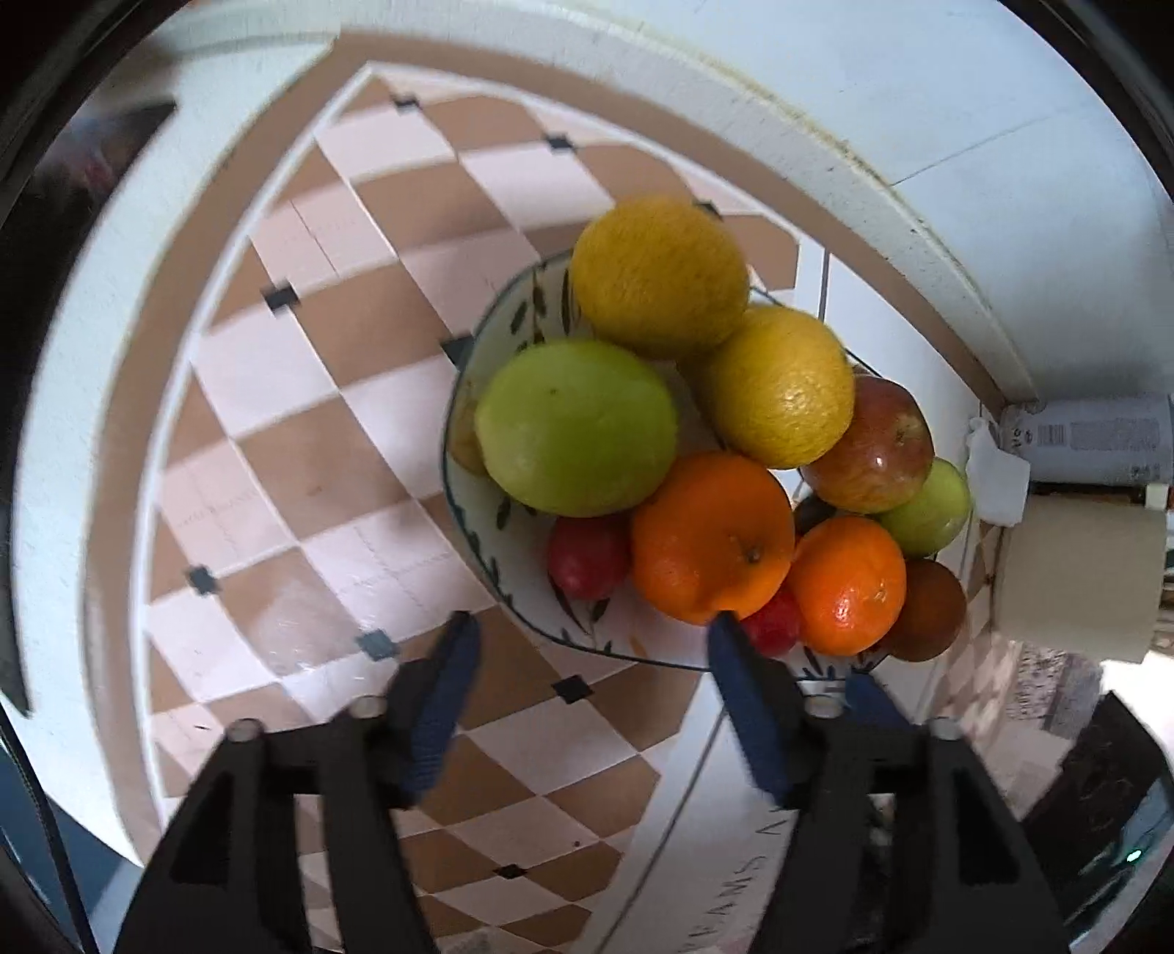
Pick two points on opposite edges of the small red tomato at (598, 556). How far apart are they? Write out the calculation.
Actual span ≈ 2.8 cm
Opposite edges: (546, 560), (630, 555)
Span in the image = sqrt((630 - 546)^2 + (560 - 555)^2) = 84 px
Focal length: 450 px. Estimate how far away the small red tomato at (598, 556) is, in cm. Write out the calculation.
Depth = focal length * actual span / span in the image = 450 * 2.8 / 84 = 15.0 cm
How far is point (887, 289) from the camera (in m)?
0.24
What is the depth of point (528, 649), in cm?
17.6
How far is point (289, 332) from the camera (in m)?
0.14
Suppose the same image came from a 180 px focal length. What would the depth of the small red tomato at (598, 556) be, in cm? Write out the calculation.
Depth = focal length * actual span / span in the image = 180 * 2.8 / 84 = 6.0 cm
